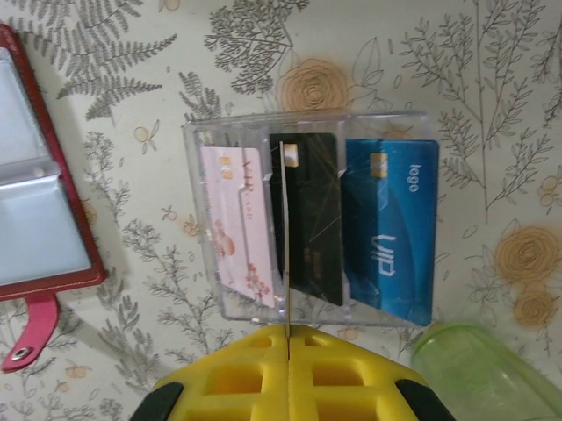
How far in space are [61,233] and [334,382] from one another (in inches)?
8.09

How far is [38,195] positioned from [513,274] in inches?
12.08

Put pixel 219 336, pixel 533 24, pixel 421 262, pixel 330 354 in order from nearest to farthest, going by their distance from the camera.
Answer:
pixel 330 354
pixel 421 262
pixel 533 24
pixel 219 336

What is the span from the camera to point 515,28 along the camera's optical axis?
18.4 cm

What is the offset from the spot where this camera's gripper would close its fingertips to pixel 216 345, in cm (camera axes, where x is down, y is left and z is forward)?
(6.1, 4.9, 15.1)

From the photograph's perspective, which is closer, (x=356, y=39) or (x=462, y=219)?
(x=356, y=39)

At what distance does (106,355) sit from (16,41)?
0.686 feet

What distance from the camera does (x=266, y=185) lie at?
6.46 inches

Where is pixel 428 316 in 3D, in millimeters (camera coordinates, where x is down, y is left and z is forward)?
(49, -67, 157)

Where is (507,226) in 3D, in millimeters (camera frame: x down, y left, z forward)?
(11, -143, 217)

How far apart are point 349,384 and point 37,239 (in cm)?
22.0

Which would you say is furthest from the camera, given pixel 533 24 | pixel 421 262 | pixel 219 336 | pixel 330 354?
pixel 219 336

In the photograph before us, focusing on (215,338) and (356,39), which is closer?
(356,39)

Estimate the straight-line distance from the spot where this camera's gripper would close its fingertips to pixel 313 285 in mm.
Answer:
87

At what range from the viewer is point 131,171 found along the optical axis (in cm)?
20.9

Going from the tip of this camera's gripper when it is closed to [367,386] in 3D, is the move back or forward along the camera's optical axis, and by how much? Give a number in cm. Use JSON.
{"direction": "back", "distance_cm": 3.2}

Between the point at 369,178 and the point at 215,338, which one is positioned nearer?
the point at 369,178

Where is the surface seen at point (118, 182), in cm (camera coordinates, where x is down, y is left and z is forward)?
(-1.7, 10.2, 21.1)

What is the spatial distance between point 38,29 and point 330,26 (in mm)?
160

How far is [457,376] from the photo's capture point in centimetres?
19.9

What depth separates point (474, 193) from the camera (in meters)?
0.211

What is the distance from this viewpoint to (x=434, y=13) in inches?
7.18

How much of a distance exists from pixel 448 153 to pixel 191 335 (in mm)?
208

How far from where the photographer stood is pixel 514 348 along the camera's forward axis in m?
0.243

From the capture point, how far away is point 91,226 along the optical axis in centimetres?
22.0

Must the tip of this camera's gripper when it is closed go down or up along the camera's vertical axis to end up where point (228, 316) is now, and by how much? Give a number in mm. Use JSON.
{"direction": "down", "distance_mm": 37}

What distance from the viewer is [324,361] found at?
0.071 metres
